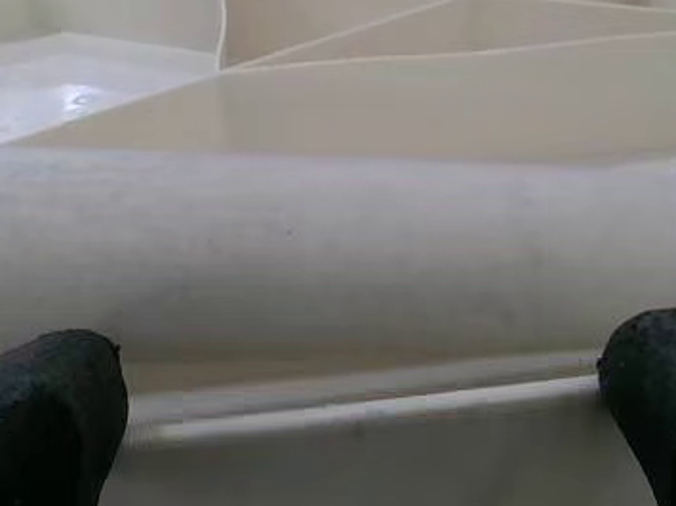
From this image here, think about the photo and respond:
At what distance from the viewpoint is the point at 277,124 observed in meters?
0.183

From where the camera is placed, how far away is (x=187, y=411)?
108mm

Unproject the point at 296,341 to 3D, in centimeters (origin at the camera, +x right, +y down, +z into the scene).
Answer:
(-0.6, 1.3, 11.3)

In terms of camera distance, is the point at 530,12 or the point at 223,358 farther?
the point at 530,12

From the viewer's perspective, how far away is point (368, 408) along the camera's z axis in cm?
9.8

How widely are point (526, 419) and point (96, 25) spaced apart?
263 mm

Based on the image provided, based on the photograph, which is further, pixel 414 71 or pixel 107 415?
pixel 414 71

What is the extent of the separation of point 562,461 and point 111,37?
261 millimetres

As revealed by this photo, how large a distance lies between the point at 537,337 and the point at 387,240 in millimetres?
27

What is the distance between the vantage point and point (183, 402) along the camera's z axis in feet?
0.361

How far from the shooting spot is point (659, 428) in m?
0.087

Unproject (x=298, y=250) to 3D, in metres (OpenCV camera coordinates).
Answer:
(-0.006, 0.000, 0.109)

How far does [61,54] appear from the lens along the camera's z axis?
11.74 inches

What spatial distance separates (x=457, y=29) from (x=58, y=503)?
0.192 meters

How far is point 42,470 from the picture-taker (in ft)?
0.239

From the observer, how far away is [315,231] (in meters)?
0.110

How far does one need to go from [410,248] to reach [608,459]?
3.9cm

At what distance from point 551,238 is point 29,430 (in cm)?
7.6

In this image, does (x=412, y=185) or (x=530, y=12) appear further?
(x=530, y=12)

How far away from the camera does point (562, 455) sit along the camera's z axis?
0.105 meters

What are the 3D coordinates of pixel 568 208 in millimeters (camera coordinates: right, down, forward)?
(34, -7, 117)
